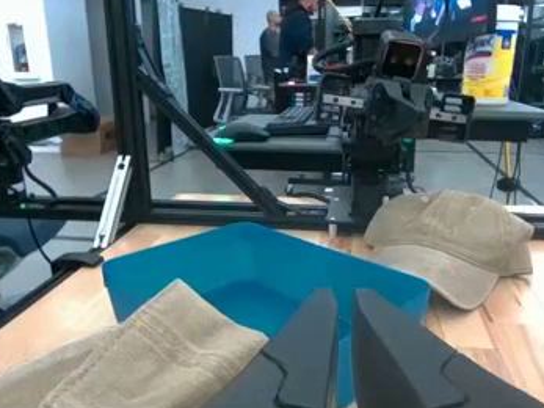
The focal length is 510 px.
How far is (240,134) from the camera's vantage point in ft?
3.904

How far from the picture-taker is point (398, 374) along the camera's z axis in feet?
0.240

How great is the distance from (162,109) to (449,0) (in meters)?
0.750

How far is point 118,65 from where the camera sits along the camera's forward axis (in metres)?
0.764

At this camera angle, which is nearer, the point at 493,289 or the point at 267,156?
the point at 493,289

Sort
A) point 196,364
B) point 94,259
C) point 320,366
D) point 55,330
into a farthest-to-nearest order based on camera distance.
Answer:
point 94,259
point 55,330
point 196,364
point 320,366

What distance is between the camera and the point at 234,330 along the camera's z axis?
0.905 ft

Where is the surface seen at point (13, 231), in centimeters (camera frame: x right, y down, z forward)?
(-89.2, 9.7, 179.3)

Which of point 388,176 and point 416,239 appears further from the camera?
point 388,176

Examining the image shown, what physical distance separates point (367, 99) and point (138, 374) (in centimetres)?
42.4

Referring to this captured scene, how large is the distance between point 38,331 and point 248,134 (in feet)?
2.502

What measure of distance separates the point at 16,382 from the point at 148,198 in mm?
590

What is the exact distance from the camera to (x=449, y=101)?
59.5 cm

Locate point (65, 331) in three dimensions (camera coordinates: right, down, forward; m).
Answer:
(-0.201, 0.125, 0.500)

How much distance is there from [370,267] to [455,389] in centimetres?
41.6

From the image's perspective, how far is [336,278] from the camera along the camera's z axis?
19.88 inches

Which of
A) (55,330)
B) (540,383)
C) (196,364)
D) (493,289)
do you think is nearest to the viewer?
(196,364)

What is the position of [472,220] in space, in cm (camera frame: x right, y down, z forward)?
(23.7, 2.0, 58.9)

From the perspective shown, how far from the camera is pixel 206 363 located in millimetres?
253

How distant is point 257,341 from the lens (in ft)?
0.883

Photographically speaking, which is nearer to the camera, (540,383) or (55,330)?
(540,383)

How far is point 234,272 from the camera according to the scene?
599mm

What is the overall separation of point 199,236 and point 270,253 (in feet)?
0.267
